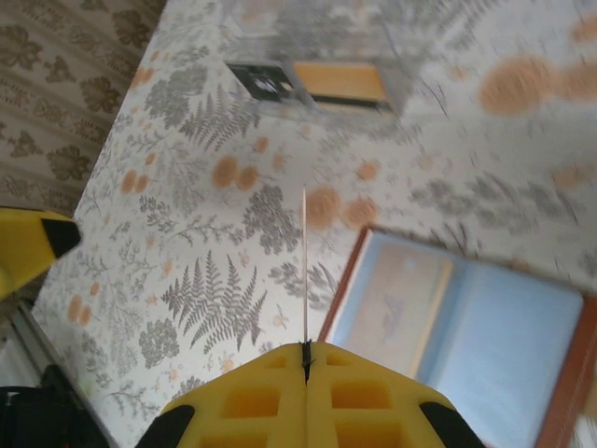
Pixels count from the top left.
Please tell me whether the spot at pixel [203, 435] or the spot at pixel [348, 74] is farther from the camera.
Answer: The spot at pixel [348, 74]
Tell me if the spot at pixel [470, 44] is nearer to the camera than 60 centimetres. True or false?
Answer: True
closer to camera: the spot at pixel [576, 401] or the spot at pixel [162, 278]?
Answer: The spot at pixel [576, 401]
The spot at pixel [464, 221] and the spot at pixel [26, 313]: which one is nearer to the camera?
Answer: The spot at pixel [464, 221]
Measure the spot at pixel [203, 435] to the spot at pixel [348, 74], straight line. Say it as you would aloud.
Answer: Twenty-eight centimetres
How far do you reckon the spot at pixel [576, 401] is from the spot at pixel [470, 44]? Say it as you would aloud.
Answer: Twenty-five centimetres
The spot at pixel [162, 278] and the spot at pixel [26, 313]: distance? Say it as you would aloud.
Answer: Thirty-seven centimetres
